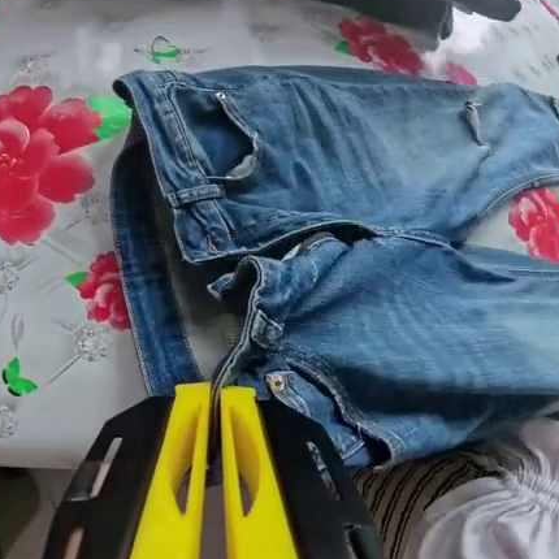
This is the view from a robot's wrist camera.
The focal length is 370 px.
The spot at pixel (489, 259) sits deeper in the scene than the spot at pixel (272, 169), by 6.1 centimetres.
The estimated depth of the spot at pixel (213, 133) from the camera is 35.1 centimetres.
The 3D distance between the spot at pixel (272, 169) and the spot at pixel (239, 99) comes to 8.4 centimetres.
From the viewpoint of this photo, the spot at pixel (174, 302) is 31.0 centimetres away.
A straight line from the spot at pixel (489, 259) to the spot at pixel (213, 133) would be 34.3 centimetres long.
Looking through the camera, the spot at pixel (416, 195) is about 41.9 centimetres away.
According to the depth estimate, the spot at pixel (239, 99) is 36.5 centimetres from the camera.
